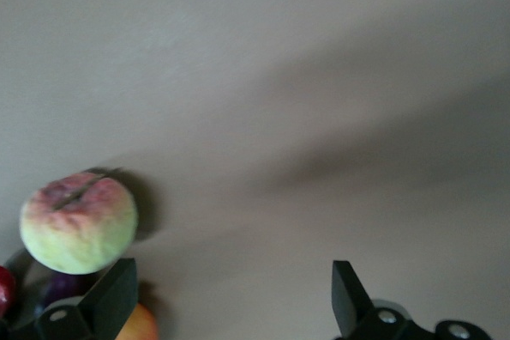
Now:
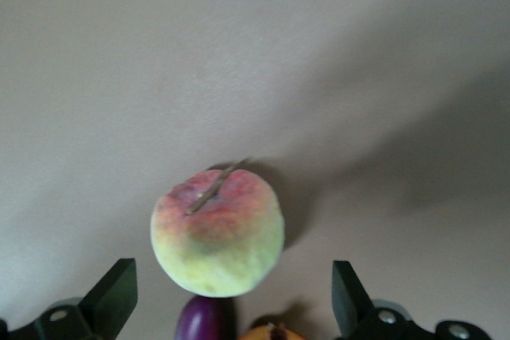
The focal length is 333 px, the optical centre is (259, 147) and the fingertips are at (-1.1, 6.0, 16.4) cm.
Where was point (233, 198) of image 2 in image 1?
[90, 203]
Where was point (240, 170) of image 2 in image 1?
[108, 178]
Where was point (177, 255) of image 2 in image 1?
[37, 240]
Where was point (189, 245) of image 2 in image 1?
[46, 234]
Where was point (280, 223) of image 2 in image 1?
[128, 225]
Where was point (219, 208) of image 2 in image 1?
[77, 209]
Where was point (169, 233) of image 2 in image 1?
[32, 223]
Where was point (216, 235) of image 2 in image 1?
[67, 230]
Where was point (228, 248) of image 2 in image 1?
[75, 241]
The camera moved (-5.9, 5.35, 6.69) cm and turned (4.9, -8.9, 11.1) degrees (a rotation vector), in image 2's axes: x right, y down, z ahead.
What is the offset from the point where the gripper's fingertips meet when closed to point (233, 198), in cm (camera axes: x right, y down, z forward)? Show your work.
Same point in image 1: (90, 203)
Lens distortion: small
Without the rotation = (90, 203) rotated by (-4.9, 8.9, -11.1) degrees = (163, 254)
Parallax in x = 163 - 233 = -70 px
Pixels from centre = 163 - 259 = -96 px
Depth = (focal length * move right - pixels from centre * move ahead) / parallax = (333 * (-5.9) - (-96) * 6.69) / (-70) = (-1964.7 - (-642.24)) / (-70) = -1322.46 / (-70) = 18.9 cm
Right of the camera = (x - centre x) * depth / focal length = (233 - 259) * 18.9 / 333 = -1.5 cm
Down from the camera = (y - centre y) * depth / focal length = (198 - 147) * 18.9 / 333 = 2.9 cm
From the fingertips = (right, down, depth) - fingertips = (-1.5, 2.9, 18.9) - (-1.1, 6.0, 16.4) = (-0.4, -3.1, 2.5) cm
Between the fingers? no
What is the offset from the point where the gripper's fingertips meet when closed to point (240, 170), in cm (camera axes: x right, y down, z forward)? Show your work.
Same point in image 1: (108, 178)
Lens distortion: small
Without the rotation = (108, 178) rotated by (-4.9, 8.9, -11.1) degrees = (176, 227)
Parallax in x = 176 - 240 = -64 px
Pixels from centre = 176 - 259 = -83 px
Depth = (focal length * move right - pixels from centre * move ahead) / parallax = (333 * (-5.9) - (-83) * 6.69) / (-64) = (-1964.7 - (-555.27)) / (-64) = -1409.43 / (-64) = 22.0 cm
Right of the camera = (x - centre x) * depth / focal length = (240 - 259) * 22.0 / 333 = -1.3 cm
Down from the camera = (y - centre y) * depth / focal length = (170 - 147) * 22.0 / 333 = 1.5 cm
From the fingertips = (right, down, depth) - fingertips = (-1.3, 1.5, 22.0) - (-1.1, 6.0, 16.4) = (-0.2, -4.5, 5.6) cm
Between the fingers? no
